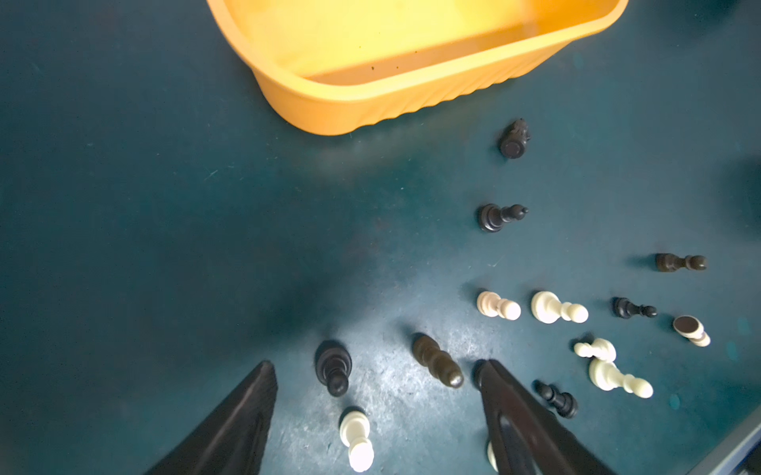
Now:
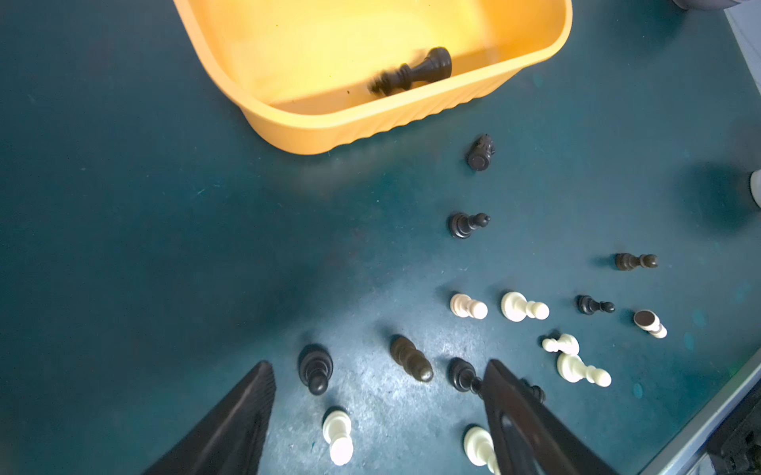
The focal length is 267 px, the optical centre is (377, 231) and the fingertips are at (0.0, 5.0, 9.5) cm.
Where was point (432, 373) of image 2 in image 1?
[462, 378]
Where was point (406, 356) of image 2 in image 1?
[431, 358]
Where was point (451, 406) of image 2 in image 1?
[475, 410]
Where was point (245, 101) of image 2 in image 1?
[262, 65]
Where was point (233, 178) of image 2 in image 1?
[248, 159]
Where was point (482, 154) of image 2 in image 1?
[517, 140]
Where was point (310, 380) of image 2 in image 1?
[329, 380]
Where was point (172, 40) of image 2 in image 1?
[185, 5]
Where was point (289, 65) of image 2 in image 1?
[309, 35]
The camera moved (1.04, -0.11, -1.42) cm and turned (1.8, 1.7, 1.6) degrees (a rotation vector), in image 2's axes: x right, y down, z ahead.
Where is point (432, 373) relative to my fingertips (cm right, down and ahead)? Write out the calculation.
In image 1: (462, 378)
Lens distortion: small
Without the rotation = (462, 378) rotated by (-1.8, -1.7, -1.6) degrees = (459, 385)
Disparity in x = 459 - 432 = 27 px
Pixels from centre = 459 - 377 = 82 px
Depth = (focal length * move right - pixels from centre * move ahead) / disparity = (267 * 1.04 - 82 * (-1.42)) / 27 = (277.68 - (-116.44)) / 27 = 394.12 / 27 = 14.6 cm
Right of the camera ≈ 3.1 cm
Down from the camera ≈ 7.3 cm
From the fingertips = (right, down, depth) - fingertips = (3.1, 7.3, 14.6) - (0.0, 5.0, 9.5) = (3.1, 2.3, 5.1) cm
Between the fingers? no
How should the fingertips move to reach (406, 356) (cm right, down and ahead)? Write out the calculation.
In image 1: (431, 358)
Lens distortion: small
Without the rotation = (431, 358) rotated by (-1.8, -1.7, -1.6) degrees = (427, 366)
Disparity in x = 427 - 406 = 21 px
Pixels from centre = 427 - 377 = 50 px
Depth = (focal length * move right - pixels from centre * move ahead) / disparity = (267 * 1.04 - 50 * (-1.42)) / 21 = (277.68 - (-71)) / 21 = 348.68 / 21 = 16.6 cm
Right of the camera ≈ 1.8 cm
Down from the camera ≈ 7.3 cm
From the fingertips = (right, down, depth) - fingertips = (1.8, 7.3, 16.6) - (0.0, 5.0, 9.5) = (1.8, 2.3, 7.1) cm
Between the fingers? no
